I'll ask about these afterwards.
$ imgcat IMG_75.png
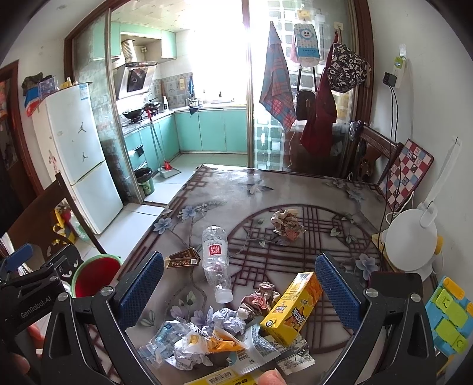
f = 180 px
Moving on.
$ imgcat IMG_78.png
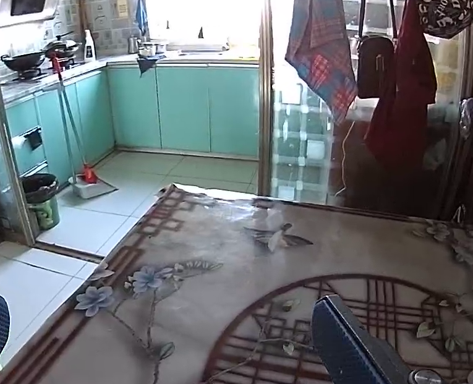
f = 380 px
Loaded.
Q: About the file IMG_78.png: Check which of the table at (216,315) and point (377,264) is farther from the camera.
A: point (377,264)
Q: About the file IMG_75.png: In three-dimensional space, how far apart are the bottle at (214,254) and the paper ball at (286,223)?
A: around 188 millimetres
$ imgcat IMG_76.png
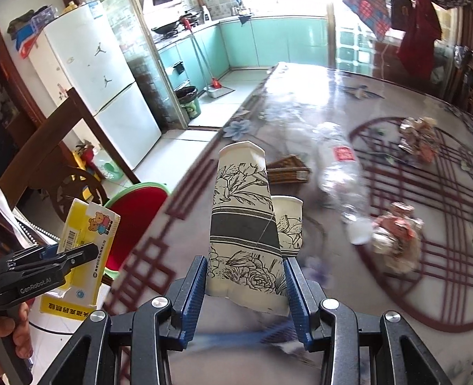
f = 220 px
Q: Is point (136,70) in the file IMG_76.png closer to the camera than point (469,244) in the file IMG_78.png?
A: no
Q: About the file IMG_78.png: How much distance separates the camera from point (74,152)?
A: around 2380 millimetres
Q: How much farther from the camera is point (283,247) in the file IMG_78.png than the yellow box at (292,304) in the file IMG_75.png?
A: 423 millimetres
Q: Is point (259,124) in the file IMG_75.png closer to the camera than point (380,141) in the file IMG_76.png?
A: no
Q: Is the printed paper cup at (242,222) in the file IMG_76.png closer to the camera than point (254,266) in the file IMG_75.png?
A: yes
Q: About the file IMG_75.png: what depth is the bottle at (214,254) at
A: around 345 millimetres
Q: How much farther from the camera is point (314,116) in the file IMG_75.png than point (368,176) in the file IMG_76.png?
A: 619 millimetres
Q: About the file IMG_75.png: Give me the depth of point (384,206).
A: around 518 millimetres
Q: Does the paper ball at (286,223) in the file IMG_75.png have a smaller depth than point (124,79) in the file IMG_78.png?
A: yes
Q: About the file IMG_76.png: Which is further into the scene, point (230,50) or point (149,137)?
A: point (230,50)
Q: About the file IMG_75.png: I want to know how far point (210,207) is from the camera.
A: around 564 millimetres
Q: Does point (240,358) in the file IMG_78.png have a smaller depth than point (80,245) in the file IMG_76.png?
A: no
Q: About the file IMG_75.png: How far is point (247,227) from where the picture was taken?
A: around 488 millimetres
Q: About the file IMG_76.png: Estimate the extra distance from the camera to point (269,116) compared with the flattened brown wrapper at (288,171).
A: around 140 millimetres
